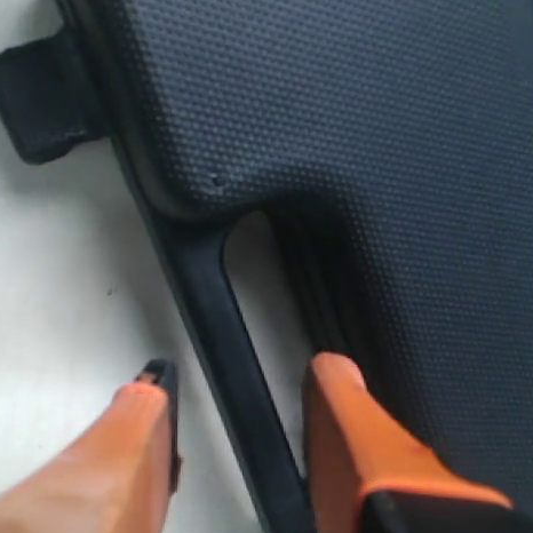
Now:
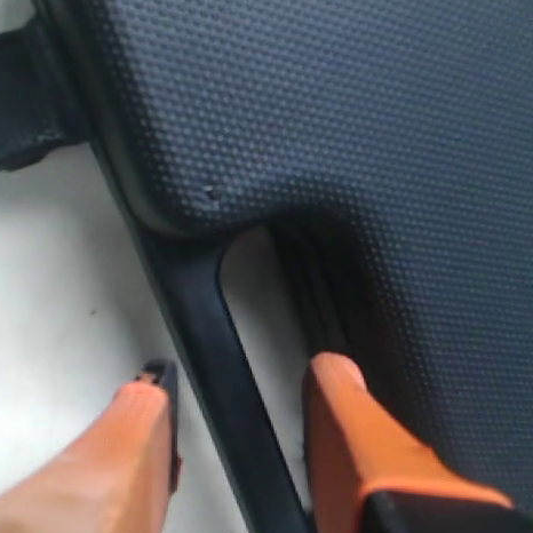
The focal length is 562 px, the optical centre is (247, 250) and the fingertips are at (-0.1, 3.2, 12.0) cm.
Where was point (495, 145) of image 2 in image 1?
[467, 137]
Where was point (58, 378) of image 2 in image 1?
[77, 355]
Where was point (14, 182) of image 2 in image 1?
[41, 176]
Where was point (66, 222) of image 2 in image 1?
[86, 212]
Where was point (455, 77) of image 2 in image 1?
[431, 76]
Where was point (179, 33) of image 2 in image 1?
[189, 41]
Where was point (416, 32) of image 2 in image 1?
[397, 37]
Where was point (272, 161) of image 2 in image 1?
[269, 152]
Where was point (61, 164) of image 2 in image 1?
[84, 158]
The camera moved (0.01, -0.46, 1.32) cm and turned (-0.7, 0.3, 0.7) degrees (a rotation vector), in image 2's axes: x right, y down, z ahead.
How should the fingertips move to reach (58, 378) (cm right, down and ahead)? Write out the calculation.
Same point in image 1: (77, 355)
Lens distortion: small
Corrected for the turn = (77, 355) rotated by (0.7, -0.3, -0.7) degrees = (75, 350)
Shift in y = 350 − 378 = -28 px
Pixels from centre = 350 − 250 = 100 px
Depth = (focal length × move down − pixels from centre × move ahead) ÷ shift = (562 × (-0.46) − 100 × 1.32) ÷ (-28) = (-258.52 − 132) ÷ (-28) = -390.52 ÷ (-28) = 13.9 cm
Right of the camera = (x − centre x) × depth ÷ focal length = (58 − 247) × 13.9 ÷ 562 = -4.7 cm
Down from the camera = (y − centre y) × depth ÷ focal length = (378 − 250) × 13.9 ÷ 562 = 3.2 cm
Offset = (right, down, depth) − fingertips = (-4.7, 3.2, 13.9) − (-0.1, 3.2, 12.0) = (-4.6, 0.0, 1.9) cm
Between the fingers? no
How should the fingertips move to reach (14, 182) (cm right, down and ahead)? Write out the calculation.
Same point in image 1: (41, 176)
Lens distortion: small
Corrected for the turn = (41, 176) rotated by (0.7, -0.3, -0.7) degrees = (36, 171)
Shift in x = 36 − 14 = 22 px
Pixels from centre = 36 − 247 = -211 px
Depth = (focal length × move right − pixels from centre × move ahead) ÷ shift = (562 × 0.01 − (-211) × 1.32) ÷ 22 = (5.62 − (-278.52)) ÷ 22 = 284.14 ÷ 22 = 12.9 cm
Right of the camera = (x − centre x) × depth ÷ focal length = (14 − 247) × 12.9 ÷ 562 = -5.3 cm
Down from the camera = (y − centre y) × depth ÷ focal length = (182 − 250) × 12.9 ÷ 562 = -1.6 cm
Offset = (right, down, depth) − fingertips = (-5.3, -1.6, 12.9) − (-0.1, 3.2, 12.0) = (-5.2, -4.8, 0.9) cm
Between the fingers? no
